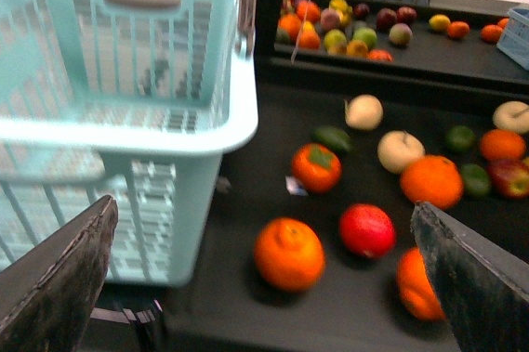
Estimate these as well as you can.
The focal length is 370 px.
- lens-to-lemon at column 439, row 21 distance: 155 cm
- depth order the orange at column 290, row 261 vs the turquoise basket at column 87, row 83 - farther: The turquoise basket
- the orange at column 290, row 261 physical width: 10 cm
